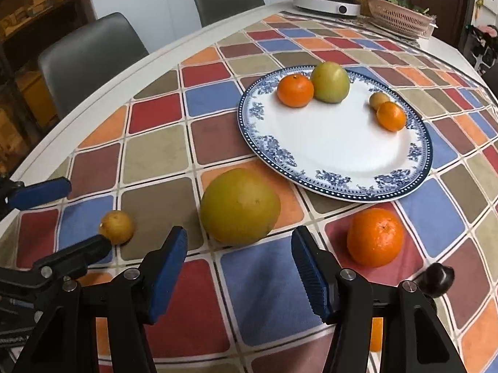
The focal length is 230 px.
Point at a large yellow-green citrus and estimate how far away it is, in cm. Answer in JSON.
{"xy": [240, 206], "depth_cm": 12.2}
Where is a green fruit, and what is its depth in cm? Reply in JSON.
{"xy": [329, 82], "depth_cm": 21.6}
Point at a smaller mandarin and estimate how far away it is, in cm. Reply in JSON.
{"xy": [390, 116], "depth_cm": 19.2}
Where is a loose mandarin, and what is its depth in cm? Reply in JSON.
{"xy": [375, 237], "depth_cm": 11.2}
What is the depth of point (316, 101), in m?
0.24
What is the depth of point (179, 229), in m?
0.11
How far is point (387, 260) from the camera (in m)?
0.11
